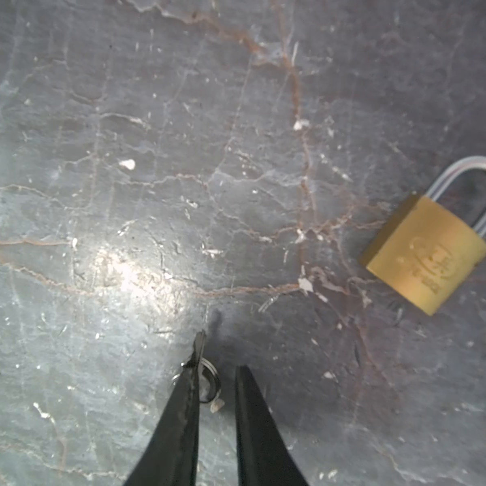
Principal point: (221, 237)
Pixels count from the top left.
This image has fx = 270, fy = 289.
Q1. Find the displacement vector from the gripper fingertips to the key, in m, with components along the camera axes, x right, y down, z forward.
A1. (-0.001, 0.003, 0.008)

Q2. where's the brass padlock relative to the fingertips? xyz in m, axes x right, y down, z forward
A2. (0.059, -0.045, -0.019)

